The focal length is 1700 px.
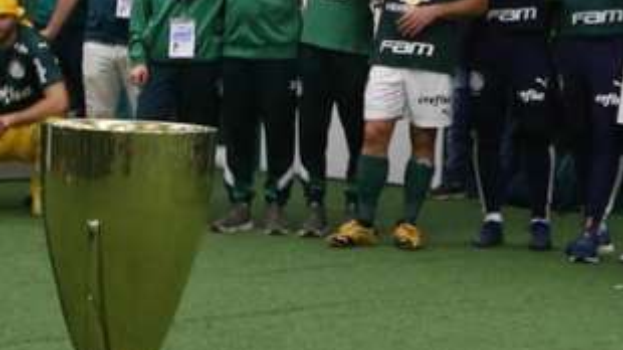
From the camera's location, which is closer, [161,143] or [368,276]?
[161,143]

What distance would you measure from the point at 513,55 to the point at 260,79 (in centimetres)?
114

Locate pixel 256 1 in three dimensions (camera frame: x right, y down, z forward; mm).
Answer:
(-243, -767, 7454)

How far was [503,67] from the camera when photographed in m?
7.30

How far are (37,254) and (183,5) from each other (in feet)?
5.26

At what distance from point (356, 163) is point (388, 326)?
2.56m

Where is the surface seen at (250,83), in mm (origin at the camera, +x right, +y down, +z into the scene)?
(-275, -410, 7602)

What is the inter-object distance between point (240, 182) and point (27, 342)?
10.3 ft

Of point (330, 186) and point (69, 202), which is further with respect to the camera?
point (330, 186)

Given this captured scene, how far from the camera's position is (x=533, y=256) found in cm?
715

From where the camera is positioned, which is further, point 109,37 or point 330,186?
point 330,186

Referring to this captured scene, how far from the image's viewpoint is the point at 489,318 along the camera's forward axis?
213 inches

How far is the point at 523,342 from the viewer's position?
4.99 m

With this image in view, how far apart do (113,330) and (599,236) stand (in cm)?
452

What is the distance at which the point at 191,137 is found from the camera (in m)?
2.84

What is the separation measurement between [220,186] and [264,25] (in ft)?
9.91

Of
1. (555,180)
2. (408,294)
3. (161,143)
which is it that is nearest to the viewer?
(161,143)

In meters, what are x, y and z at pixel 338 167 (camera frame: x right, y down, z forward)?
(0.17, -0.04, 10.66)

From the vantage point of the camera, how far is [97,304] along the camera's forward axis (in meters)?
2.86

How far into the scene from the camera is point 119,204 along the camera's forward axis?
2790 millimetres

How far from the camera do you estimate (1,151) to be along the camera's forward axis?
25.8ft

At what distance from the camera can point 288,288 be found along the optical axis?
5891 millimetres

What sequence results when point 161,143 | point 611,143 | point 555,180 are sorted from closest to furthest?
point 161,143, point 611,143, point 555,180
